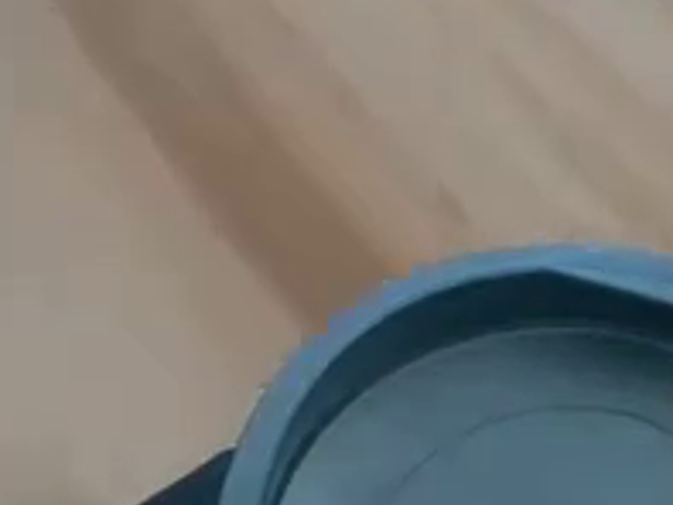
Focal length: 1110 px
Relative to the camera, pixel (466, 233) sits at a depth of 292 millimeters.
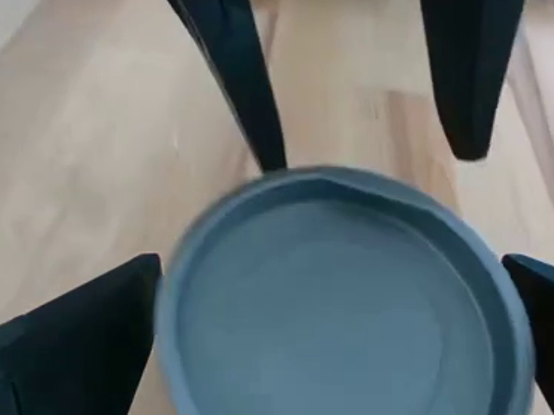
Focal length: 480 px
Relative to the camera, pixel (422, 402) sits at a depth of 87 millimeters.
